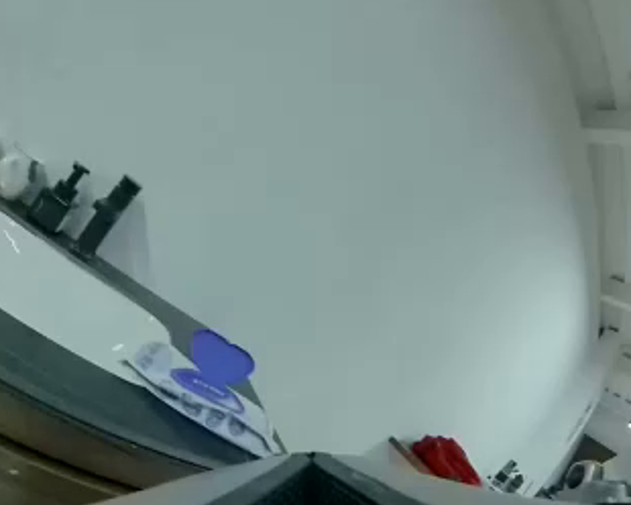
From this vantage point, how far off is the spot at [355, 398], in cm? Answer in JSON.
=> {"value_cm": 97}
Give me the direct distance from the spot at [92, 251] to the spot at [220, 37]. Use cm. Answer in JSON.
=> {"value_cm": 52}
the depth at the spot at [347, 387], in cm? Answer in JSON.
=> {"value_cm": 94}
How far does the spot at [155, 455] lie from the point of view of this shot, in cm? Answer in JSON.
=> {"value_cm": 23}
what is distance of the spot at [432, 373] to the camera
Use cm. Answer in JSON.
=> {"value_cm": 114}
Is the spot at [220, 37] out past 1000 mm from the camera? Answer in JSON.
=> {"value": false}
